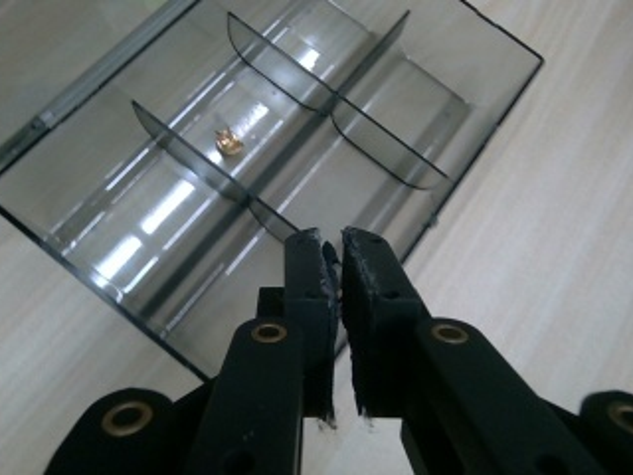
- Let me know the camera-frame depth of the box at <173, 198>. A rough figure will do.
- The box at <173, 198> sits about 186 millimeters away.
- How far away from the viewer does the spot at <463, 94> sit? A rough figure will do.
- About 226 millimeters from the camera.
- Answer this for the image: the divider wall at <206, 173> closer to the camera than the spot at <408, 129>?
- yes
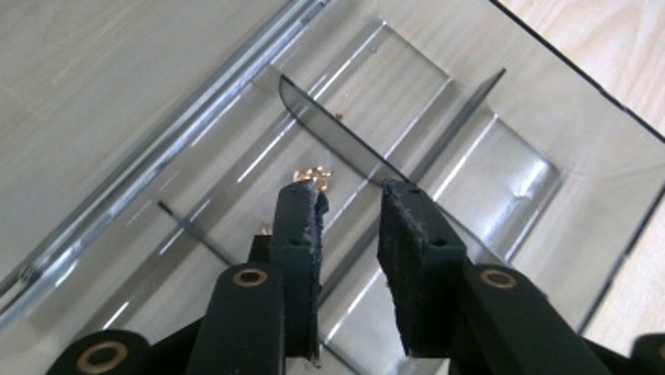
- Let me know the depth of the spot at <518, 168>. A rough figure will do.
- The spot at <518, 168> sits about 177 millimeters away.
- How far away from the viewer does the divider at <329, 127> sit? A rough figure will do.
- About 156 millimeters from the camera.
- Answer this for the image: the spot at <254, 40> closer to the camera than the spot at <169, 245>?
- yes
